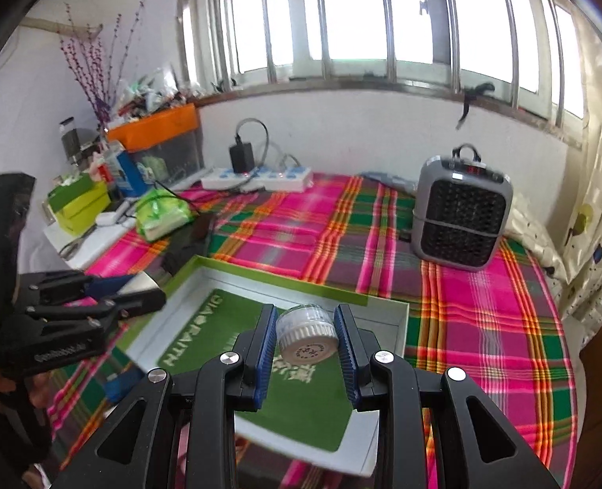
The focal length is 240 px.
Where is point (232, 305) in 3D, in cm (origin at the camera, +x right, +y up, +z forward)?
(-7.4, -6.6, 25.0)

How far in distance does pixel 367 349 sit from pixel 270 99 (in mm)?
580

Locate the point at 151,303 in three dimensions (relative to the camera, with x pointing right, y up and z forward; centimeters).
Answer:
(-10.7, -4.2, 14.6)

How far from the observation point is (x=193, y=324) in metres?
0.231

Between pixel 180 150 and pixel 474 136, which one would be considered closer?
pixel 474 136

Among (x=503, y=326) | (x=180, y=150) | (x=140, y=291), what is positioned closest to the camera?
(x=140, y=291)

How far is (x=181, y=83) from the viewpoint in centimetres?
53.2

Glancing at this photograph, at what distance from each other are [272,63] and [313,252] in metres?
0.468

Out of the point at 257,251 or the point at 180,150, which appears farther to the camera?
the point at 180,150

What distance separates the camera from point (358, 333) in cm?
9.0

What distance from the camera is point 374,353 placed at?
0.254ft

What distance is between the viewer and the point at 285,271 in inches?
11.41

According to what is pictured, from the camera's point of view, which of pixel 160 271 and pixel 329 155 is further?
pixel 329 155

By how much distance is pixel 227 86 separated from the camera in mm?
531

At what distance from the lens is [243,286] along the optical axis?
0.265 metres

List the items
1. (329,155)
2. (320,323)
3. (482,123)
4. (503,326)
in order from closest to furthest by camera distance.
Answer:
(320,323)
(503,326)
(482,123)
(329,155)

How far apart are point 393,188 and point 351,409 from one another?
40.5cm

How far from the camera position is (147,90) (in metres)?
0.466

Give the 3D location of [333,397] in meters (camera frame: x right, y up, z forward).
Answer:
(0.026, -0.121, 0.164)

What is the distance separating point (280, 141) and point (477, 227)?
1.580ft

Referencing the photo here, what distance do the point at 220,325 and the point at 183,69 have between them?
723 mm

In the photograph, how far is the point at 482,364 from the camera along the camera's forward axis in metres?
0.159

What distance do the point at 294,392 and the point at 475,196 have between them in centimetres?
25.7
